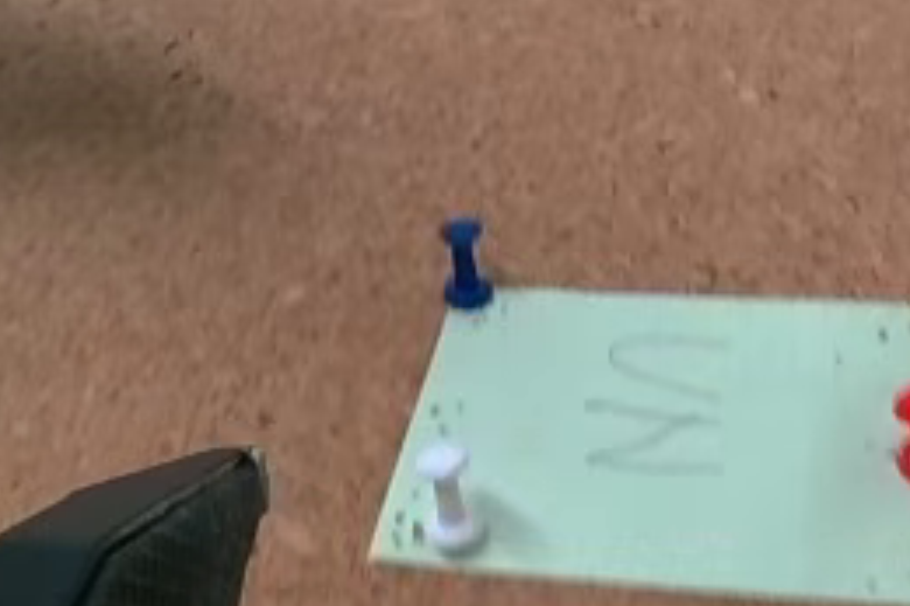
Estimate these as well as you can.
Question: Does a band rising from the image's bottom edge touch the green note before it touches the blue pushpin at (467, 292)?
Answer: yes

Question: Which border of the image, left or right, is nearer to the green note?
Answer: right

Question: If the image were cropped to keep only x >= width / 2, would the green note be cut out?
Answer: no

